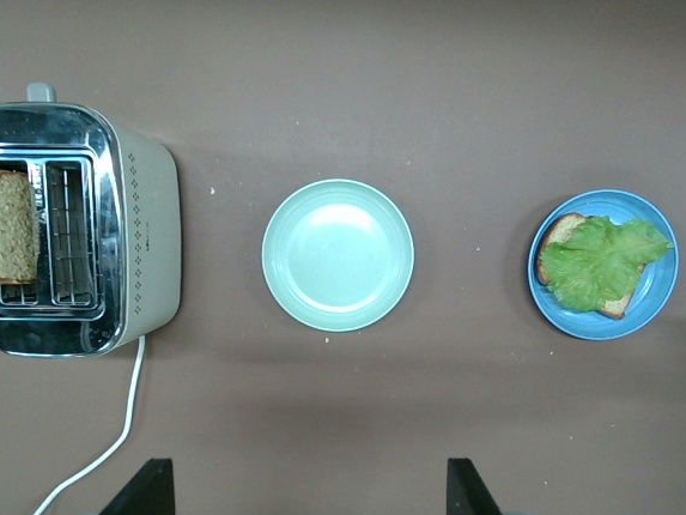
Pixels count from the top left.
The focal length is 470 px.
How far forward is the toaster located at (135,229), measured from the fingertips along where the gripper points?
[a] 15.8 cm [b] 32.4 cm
b
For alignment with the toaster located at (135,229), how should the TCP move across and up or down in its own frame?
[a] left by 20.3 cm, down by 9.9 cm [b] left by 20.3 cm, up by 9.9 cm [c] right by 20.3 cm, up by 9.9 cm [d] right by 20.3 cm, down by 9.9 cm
b
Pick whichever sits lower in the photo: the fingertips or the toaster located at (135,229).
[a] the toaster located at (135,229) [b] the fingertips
b
